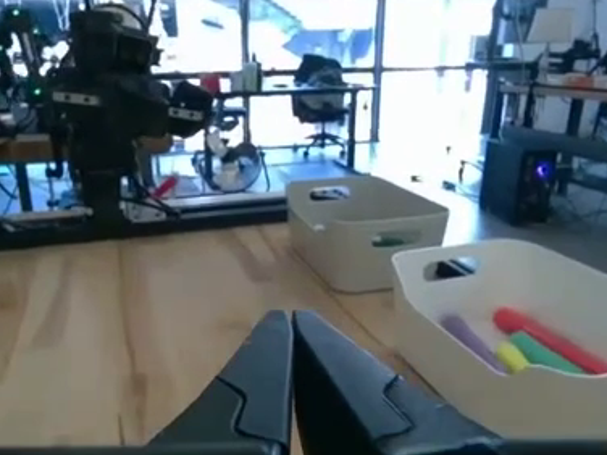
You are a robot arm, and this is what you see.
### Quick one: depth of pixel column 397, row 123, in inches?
202.5 inches

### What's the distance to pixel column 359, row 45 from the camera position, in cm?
492.7 centimetres

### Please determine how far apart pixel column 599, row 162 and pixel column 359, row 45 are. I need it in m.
2.406 metres

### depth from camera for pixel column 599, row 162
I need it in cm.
330.2 centimetres

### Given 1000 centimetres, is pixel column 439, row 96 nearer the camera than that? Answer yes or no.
yes

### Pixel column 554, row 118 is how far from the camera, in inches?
153.0 inches

